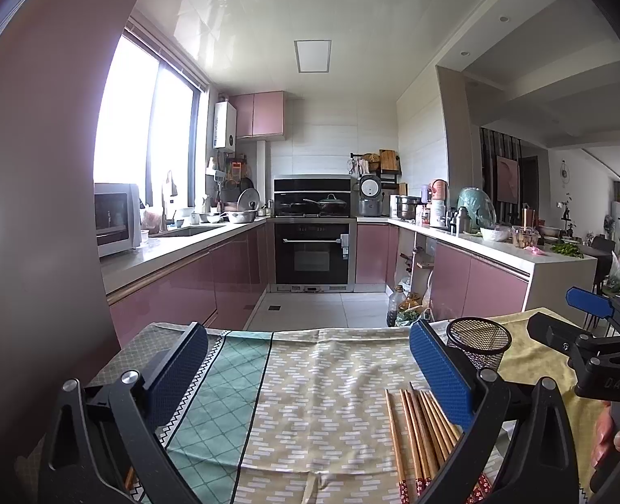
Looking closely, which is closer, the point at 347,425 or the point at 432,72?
the point at 347,425

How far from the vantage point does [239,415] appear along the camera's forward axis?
24.5cm

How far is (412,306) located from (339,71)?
225.9 centimetres

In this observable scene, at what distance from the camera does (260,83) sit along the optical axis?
226.5cm

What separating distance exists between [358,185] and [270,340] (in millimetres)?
2712

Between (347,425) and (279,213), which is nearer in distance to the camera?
(347,425)

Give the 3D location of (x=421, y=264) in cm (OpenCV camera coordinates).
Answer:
(84.2, 9.4, 177.1)

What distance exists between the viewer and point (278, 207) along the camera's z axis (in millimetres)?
2792

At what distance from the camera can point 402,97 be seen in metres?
2.44

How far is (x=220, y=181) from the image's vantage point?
2474 mm

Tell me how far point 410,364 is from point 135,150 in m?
1.89

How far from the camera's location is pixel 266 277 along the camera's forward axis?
2.60 m

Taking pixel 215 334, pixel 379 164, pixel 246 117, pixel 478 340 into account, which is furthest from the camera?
pixel 379 164

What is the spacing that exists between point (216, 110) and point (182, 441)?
9.218 ft

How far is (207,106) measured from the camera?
2.09m

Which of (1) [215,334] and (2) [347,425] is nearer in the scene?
(2) [347,425]

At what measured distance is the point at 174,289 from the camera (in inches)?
31.82

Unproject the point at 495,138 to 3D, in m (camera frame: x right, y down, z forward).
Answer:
(2.826, -1.725, 2.748)

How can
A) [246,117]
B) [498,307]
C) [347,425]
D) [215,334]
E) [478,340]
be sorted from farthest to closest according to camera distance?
[246,117] → [498,307] → [215,334] → [478,340] → [347,425]

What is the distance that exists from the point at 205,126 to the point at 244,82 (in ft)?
2.20

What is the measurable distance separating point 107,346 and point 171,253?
18.86 inches

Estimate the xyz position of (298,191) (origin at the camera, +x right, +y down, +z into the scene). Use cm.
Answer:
(-13.0, -69.5, 283.1)

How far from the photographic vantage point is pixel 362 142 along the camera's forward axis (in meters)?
2.85
